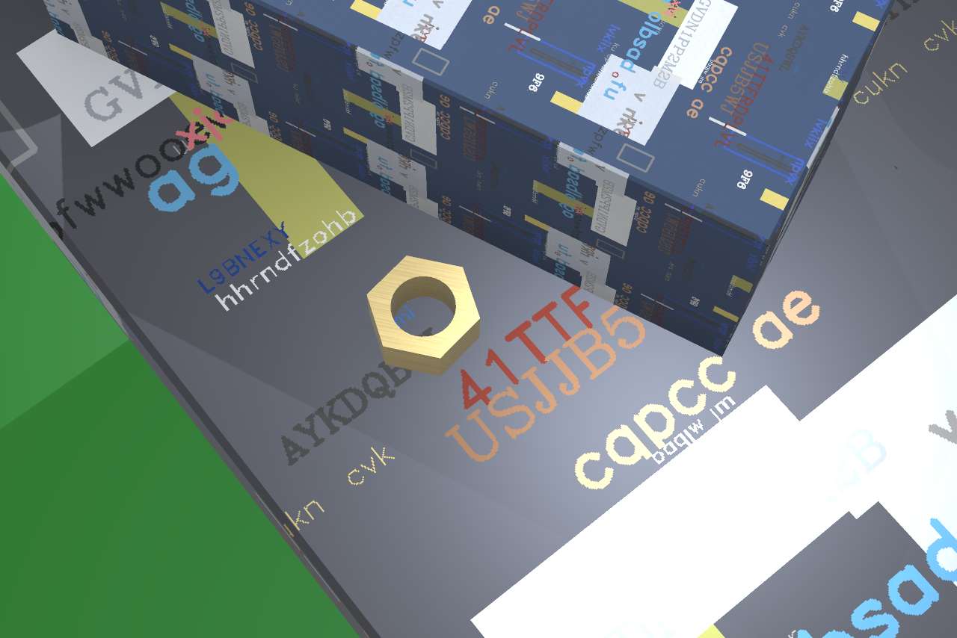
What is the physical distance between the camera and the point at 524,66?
1.230 feet

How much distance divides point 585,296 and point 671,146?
7.3cm

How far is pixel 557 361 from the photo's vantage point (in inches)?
16.70

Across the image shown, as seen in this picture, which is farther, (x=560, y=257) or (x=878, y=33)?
(x=560, y=257)

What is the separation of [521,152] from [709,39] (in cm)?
5.1

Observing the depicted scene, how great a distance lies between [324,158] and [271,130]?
0.016 meters

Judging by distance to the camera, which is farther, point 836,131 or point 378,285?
point 836,131

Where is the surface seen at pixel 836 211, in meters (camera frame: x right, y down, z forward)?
(0.097, -0.029, 0.441)

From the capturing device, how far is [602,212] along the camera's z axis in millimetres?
386

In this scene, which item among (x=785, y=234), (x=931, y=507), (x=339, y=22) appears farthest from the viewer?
(x=785, y=234)

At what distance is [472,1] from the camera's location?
38.1cm

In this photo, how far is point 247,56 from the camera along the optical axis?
1.342 ft

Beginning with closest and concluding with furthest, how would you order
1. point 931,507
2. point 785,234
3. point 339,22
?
point 339,22 < point 931,507 < point 785,234

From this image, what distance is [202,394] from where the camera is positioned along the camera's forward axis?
1.377 feet

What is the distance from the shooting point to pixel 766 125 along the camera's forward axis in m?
0.370

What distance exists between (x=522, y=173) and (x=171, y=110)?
11.6cm

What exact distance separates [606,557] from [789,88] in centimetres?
12.3

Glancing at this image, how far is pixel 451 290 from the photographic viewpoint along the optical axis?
0.417 meters

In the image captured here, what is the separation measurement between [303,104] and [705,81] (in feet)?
0.348

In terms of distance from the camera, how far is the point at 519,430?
0.417 meters

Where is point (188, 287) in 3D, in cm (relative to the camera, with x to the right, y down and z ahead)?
(-7.6, -0.8, 43.1)

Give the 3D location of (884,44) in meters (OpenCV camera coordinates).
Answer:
(0.115, -0.078, 0.461)
